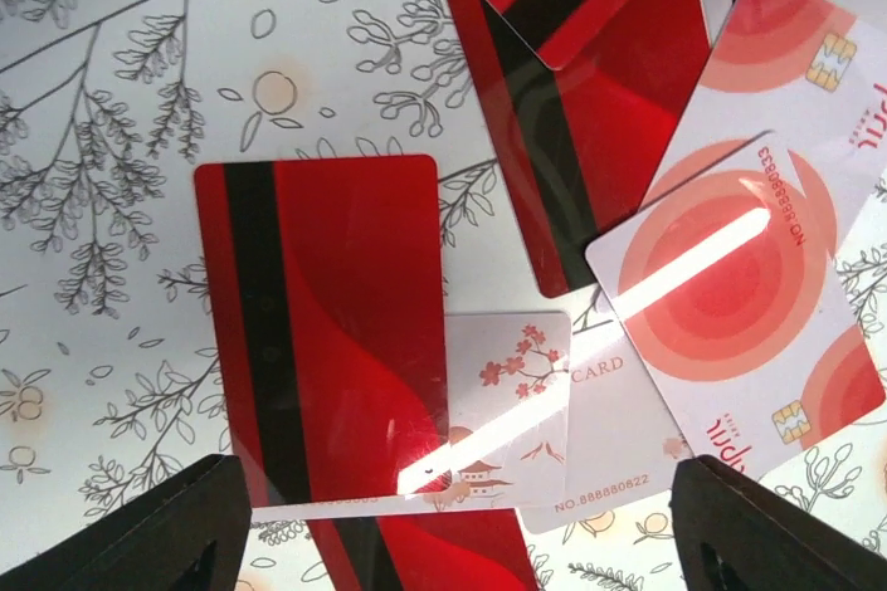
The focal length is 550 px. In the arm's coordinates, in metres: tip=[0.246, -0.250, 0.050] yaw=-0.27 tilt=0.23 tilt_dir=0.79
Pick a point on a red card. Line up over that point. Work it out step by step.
Red card: at (318, 231)
Spot straight below the gripper: (443, 385)
Offset right in the image ~ -0.028 m
Offset up in the image ~ 0.039 m
Image right, in the arm's axes = (cos(yaw), sin(yaw)) = (cos(-0.27), sin(-0.27)) = (0.964, -0.267)
Image up, in the arm's axes = (-sin(yaw), cos(yaw)) = (0.267, 0.964)
Move = offset right * image right + offset up * image up = -0.028 * (0.964, -0.267) + 0.039 * (0.267, 0.964) = (-0.017, 0.045) m
Target = tip + move = (0.246, -0.250) + (-0.017, 0.045) = (0.229, -0.205) m
Length of the move = sqrt((-0.017)**2 + 0.045**2) = 0.048 m
Lined up already (within 0.02 m)? 0.048 >= 0.02, so no
